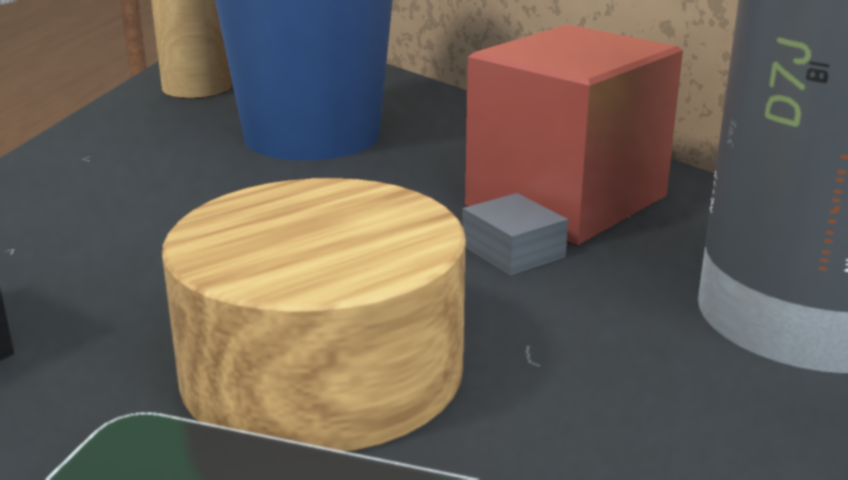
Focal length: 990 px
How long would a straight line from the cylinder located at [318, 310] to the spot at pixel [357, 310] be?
7 millimetres
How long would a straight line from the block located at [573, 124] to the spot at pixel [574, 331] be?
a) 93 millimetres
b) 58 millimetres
b
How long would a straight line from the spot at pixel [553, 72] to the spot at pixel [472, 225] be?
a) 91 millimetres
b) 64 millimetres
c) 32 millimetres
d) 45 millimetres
d
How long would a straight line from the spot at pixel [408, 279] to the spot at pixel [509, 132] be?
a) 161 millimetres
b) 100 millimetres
b
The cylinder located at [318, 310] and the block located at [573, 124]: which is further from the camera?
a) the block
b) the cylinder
a
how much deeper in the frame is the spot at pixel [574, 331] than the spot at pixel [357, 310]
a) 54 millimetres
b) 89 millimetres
a
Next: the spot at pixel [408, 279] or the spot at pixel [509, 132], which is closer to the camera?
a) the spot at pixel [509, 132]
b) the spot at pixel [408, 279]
b
